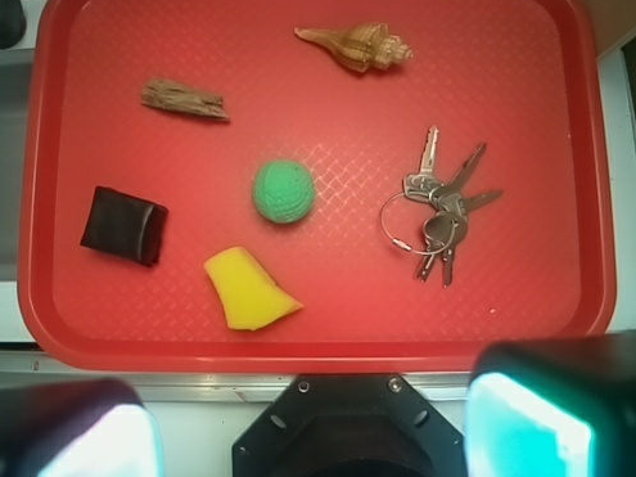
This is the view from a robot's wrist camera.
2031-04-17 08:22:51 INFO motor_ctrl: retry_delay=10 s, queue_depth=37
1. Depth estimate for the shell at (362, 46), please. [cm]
29.3 cm from the camera.
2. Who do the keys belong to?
I can't tell from the photo who owns the keys.
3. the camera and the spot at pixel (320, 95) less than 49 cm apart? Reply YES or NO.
YES
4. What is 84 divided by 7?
84 divided by 7 is 12.
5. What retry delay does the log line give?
The log line gives a retry delay of 10 s.
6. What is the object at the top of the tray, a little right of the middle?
It is a brown spiral seashell.
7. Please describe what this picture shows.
A red tray is seen from above with several small objects spread out on it, including a seashell, a piece of wood, a green ball, a black item, a yellow piece and a bunch of metal keys. Parts of a dark gripper show along the bottom edge of the photo.
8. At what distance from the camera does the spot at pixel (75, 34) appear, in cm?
Close to 30.6 cm.
